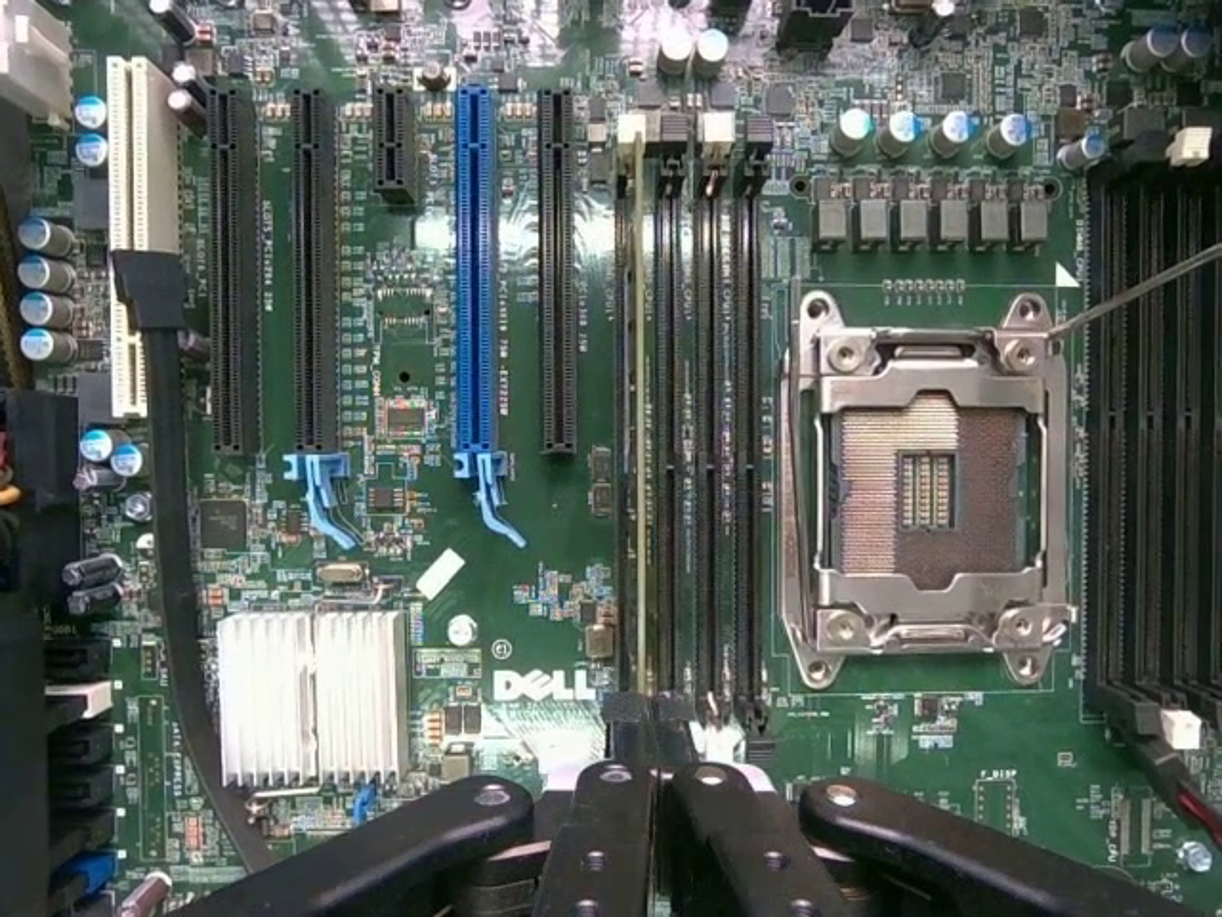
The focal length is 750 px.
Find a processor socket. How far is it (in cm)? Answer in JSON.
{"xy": [923, 434], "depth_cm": 19.4}
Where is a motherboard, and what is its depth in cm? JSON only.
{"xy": [613, 329], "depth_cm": 19.4}
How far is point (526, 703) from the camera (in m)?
0.196
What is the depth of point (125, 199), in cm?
17.7
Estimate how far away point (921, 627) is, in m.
0.193
